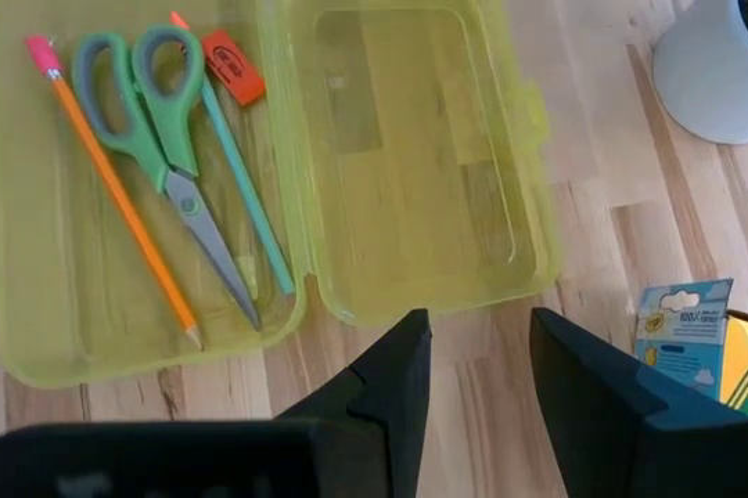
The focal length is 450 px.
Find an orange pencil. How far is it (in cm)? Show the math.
Pixel: (45, 57)
Endpoints: (33, 36), (198, 347)
Size in pixels = √((198 - 33)² + (347 - 36)²) = 352 px
Real size ≈ 19.9 cm
Distance = focal length × real size / size in pixels = 450 × 19.9 / 352 = 25.4 cm
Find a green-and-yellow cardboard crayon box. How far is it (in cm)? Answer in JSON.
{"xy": [701, 340], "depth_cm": 21.6}
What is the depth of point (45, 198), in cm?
25.4
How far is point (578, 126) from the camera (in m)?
0.299
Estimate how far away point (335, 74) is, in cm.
28.7
